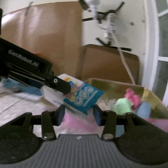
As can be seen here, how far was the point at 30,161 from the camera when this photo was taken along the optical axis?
0.032 metres

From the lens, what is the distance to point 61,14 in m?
0.485

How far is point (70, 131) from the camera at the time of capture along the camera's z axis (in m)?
0.223

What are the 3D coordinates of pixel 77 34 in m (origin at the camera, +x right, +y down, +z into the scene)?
(-0.034, -0.279, 0.518)

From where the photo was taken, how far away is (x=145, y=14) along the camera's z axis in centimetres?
43.6

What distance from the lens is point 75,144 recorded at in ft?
0.162

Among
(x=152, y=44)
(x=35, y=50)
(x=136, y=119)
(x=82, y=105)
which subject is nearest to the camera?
(x=136, y=119)

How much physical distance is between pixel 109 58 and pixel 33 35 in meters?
0.491

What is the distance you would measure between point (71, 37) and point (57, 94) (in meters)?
0.463

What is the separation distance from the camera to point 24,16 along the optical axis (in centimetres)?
48.8

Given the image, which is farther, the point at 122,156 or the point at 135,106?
the point at 135,106

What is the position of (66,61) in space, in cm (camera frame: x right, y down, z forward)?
(-10.2, -13.2, 56.5)

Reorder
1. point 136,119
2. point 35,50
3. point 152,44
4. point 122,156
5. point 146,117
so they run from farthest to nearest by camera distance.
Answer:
point 35,50, point 152,44, point 146,117, point 136,119, point 122,156

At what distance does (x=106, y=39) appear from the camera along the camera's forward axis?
52.1 centimetres

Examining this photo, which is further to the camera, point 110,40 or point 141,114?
point 110,40

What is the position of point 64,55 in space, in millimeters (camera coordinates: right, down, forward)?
(-112, -165, 557)

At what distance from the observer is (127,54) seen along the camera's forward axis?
0.510 meters

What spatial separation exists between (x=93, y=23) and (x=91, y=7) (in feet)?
0.354

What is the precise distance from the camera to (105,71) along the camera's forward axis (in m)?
0.534

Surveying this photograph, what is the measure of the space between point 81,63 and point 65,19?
11.23 inches

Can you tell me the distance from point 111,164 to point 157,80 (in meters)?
0.593

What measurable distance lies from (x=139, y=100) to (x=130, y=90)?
0.166ft

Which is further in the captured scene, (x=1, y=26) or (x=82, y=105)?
(x=1, y=26)
